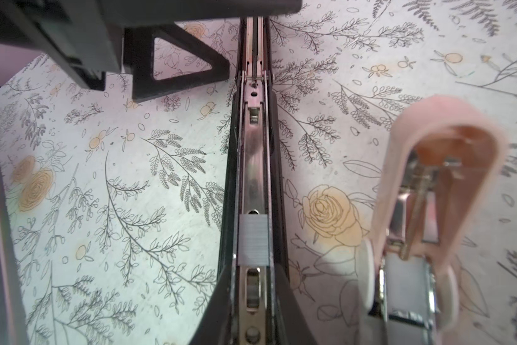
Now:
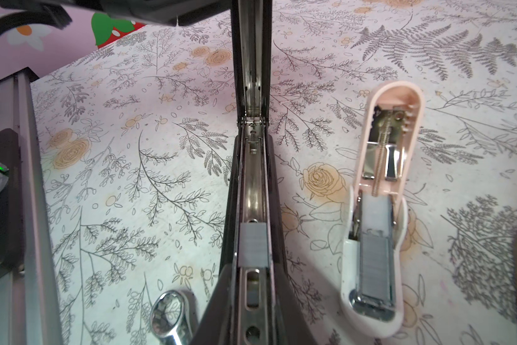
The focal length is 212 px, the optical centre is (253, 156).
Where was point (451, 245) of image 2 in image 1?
[516, 313]
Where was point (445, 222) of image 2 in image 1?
[505, 274]
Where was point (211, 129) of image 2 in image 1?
[185, 143]
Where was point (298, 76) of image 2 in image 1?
[287, 53]
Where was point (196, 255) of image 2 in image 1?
[179, 327]
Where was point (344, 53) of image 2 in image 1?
[347, 9]
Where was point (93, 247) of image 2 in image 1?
[67, 316]
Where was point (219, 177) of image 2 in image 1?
[199, 214]
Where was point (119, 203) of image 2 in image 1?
[89, 255]
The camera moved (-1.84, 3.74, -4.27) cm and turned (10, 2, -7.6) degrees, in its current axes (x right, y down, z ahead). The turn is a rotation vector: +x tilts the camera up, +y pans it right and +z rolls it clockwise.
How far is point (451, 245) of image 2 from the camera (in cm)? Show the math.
Same point in image 1: (516, 313)
Lens distortion: small, but non-square pixels can throw off triangulation
Estimated depth ≈ 11.5 cm
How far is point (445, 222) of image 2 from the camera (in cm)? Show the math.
Same point in image 1: (505, 274)
Lens distortion: small, but non-square pixels can throw off triangulation
Estimated depth ≈ 12.3 cm
